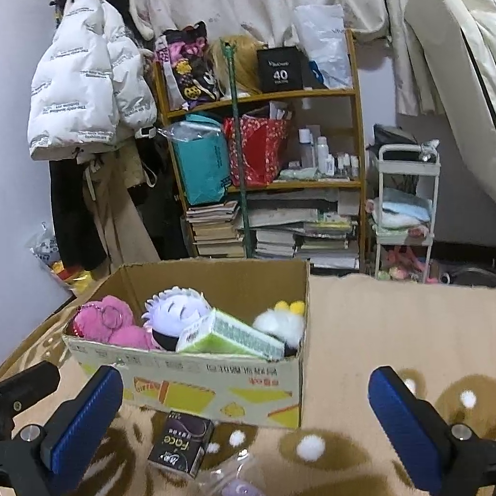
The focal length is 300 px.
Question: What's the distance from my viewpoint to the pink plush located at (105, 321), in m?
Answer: Roughly 0.281 metres from the viewpoint.

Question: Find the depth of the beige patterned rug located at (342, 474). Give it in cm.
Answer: 22.5 centimetres, roughly.

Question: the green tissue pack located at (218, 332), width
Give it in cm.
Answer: 2.8 centimetres

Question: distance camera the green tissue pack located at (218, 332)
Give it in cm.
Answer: Roughly 21.6 centimetres.

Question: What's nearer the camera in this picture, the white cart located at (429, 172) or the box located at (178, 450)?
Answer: I'd say the box.

